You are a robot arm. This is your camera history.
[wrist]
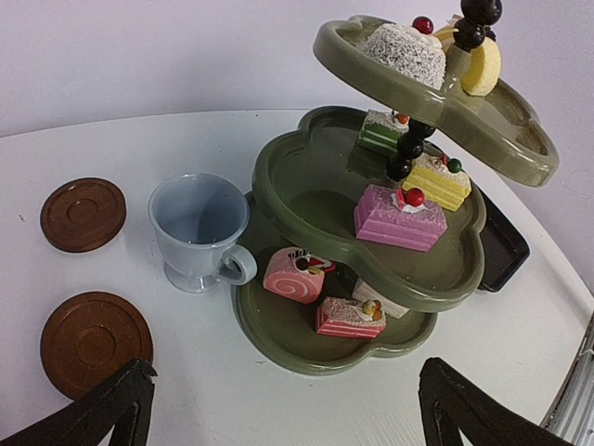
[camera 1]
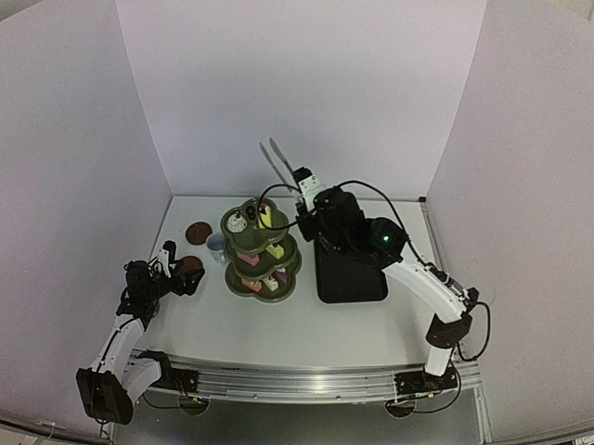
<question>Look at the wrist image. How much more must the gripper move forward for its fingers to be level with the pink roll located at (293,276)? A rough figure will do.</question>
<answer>7 inches</answer>
